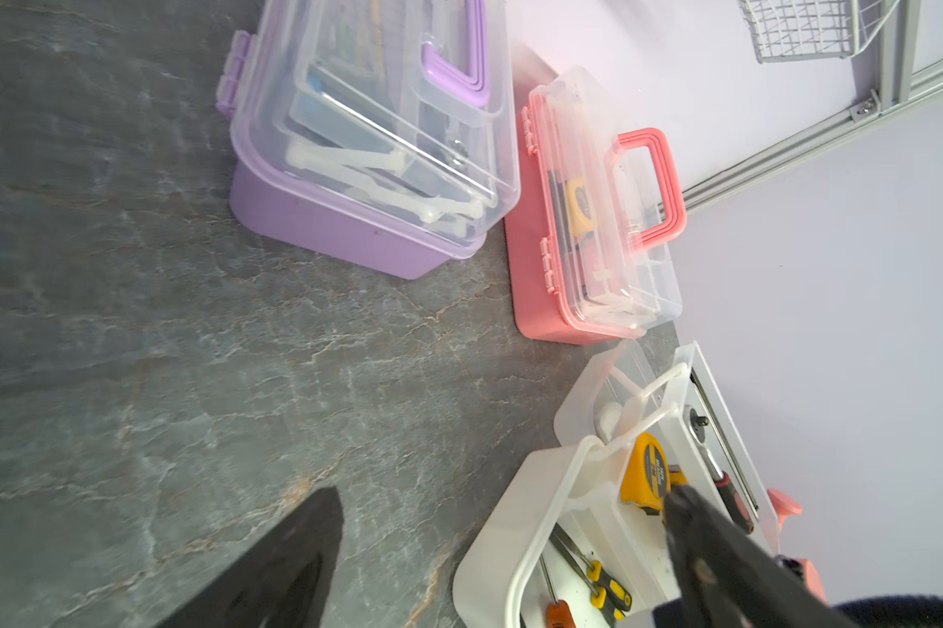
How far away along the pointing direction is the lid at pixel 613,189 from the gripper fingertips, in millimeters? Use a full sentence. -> The approach depth from the fingertips to the lid at pixel 613,189 is about 308 mm.
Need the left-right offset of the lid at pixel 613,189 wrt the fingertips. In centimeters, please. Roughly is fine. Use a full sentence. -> The lateral move that lines the hand up with the lid at pixel 613,189 is 12 cm right.
